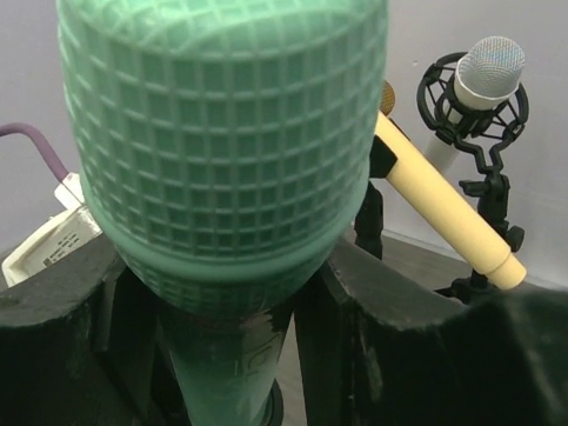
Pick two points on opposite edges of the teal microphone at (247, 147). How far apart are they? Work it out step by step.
Actual size ≈ 4.2 cm
Opposite edges: (79, 147), (369, 147)
Size in pixels = 369 − 79 = 290 px
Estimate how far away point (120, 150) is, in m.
0.066
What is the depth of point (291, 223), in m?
0.073
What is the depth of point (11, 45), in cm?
73.4
